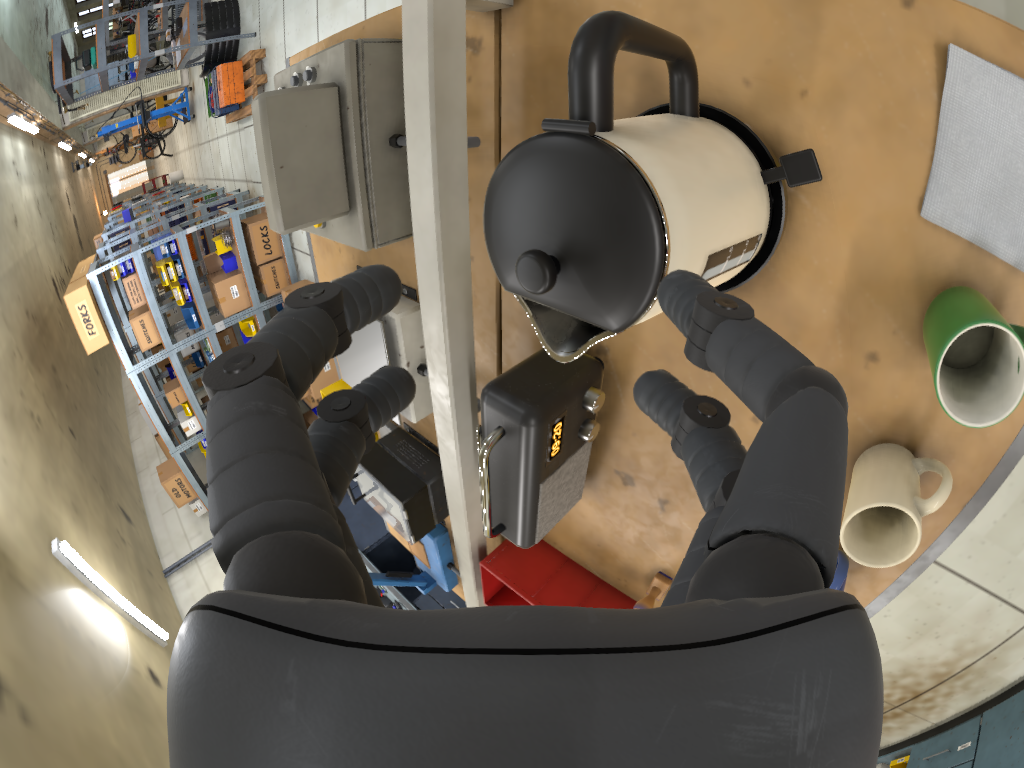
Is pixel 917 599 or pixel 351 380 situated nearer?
pixel 351 380

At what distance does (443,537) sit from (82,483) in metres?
3.336

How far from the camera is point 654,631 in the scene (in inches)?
1.32

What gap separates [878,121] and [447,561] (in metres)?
1.348

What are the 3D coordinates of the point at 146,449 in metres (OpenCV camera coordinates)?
(-4.943, 0.886, 4.324)

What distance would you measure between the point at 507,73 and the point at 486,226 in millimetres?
307

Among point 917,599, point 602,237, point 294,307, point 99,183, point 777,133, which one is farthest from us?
point 99,183

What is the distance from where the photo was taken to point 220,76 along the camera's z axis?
238.4cm

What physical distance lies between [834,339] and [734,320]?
12.92 inches

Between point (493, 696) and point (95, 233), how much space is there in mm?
14246

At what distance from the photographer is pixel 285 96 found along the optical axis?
407 millimetres

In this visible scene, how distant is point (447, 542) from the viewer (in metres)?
1.175

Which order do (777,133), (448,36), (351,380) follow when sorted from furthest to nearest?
(351,380)
(448,36)
(777,133)

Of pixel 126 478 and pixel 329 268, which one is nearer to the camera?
pixel 329 268

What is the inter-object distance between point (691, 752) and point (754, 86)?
1.350ft

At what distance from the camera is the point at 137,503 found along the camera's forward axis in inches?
133.52

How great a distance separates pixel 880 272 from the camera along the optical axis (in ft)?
0.852

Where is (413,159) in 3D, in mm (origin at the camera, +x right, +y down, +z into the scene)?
(-104, -238, 407)

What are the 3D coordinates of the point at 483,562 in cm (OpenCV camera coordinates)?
(-5.5, 34.3, 78.2)

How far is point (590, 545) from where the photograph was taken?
0.724m

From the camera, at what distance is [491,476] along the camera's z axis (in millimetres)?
520

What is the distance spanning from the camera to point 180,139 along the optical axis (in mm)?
5849

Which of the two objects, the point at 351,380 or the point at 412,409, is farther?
the point at 351,380
